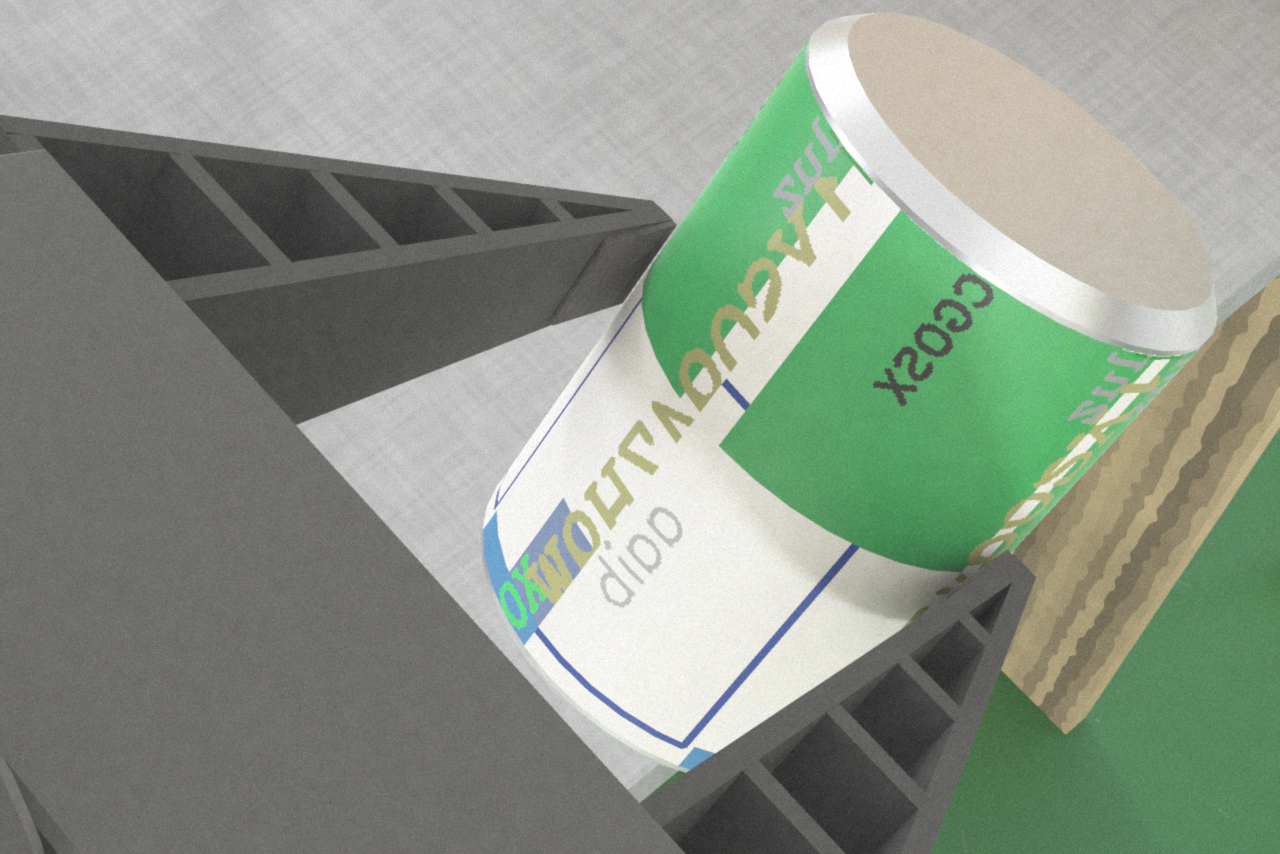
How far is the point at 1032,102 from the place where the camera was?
309mm

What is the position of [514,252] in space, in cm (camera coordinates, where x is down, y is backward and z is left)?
(-2.5, -28.3, 1.8)

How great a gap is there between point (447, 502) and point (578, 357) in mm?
72

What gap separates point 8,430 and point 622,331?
141 mm

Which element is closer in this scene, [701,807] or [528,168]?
[701,807]

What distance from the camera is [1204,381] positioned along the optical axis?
0.978 meters

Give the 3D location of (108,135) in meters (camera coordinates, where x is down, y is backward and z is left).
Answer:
(-0.035, -0.240, 0.065)

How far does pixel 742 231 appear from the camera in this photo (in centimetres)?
28.6

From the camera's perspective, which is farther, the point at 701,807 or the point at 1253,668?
the point at 1253,668

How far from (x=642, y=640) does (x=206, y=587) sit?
13.4 cm

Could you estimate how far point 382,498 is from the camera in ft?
2.195

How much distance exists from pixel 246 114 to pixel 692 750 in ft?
1.591

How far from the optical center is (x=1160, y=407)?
1.022 meters

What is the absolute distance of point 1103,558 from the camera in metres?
1.164

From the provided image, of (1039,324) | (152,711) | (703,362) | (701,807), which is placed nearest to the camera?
(152,711)

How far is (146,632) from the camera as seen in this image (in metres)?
0.173

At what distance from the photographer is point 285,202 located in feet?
0.871
